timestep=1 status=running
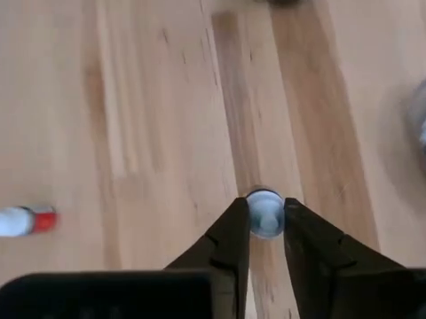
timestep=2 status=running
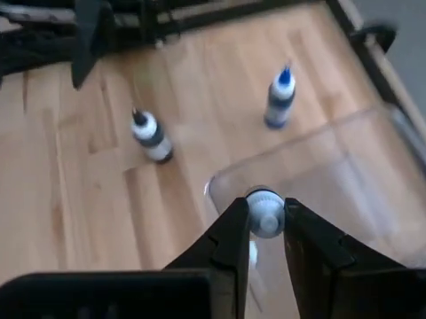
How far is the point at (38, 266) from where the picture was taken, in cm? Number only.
38.2
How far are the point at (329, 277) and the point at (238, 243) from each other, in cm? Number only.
2.1
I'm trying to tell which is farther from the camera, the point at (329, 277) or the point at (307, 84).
point at (307, 84)
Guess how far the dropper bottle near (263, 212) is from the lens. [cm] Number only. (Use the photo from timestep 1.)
10.2
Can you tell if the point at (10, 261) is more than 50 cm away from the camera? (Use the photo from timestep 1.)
No.
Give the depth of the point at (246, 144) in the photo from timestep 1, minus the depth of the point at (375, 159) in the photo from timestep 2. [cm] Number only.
-19.2
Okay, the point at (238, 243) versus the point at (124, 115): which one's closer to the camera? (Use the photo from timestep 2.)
point at (238, 243)
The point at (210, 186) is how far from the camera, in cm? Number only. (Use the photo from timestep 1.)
20.4
